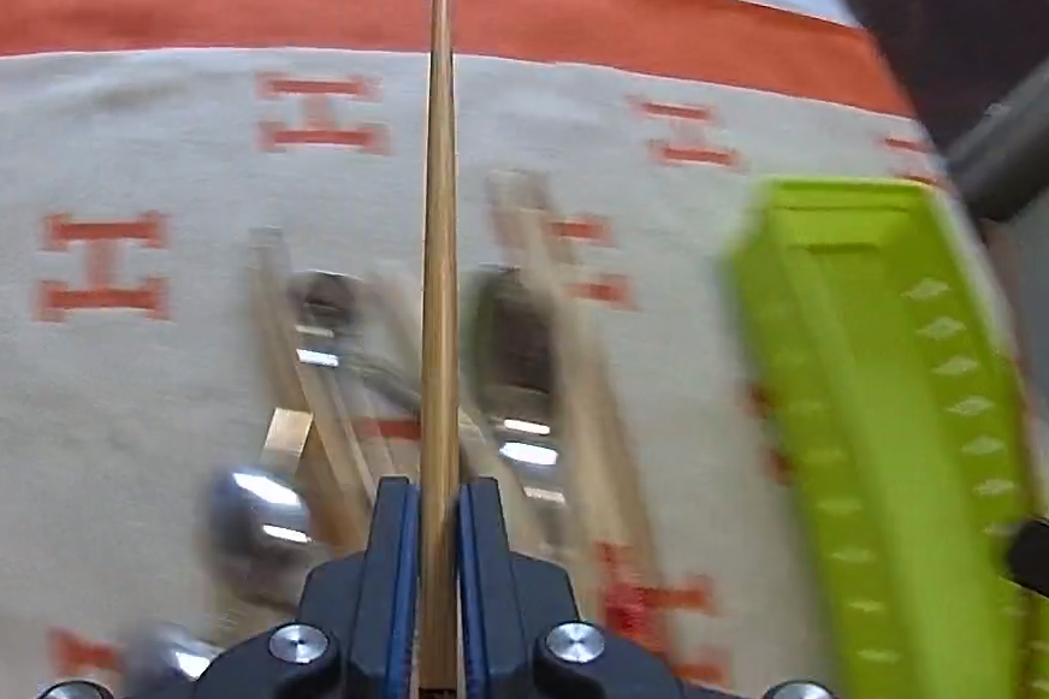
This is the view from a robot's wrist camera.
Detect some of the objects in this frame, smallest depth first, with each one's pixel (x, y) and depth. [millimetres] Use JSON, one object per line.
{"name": "metal spoon", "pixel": [260, 526], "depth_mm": 215}
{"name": "metal spoon", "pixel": [513, 361], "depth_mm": 243}

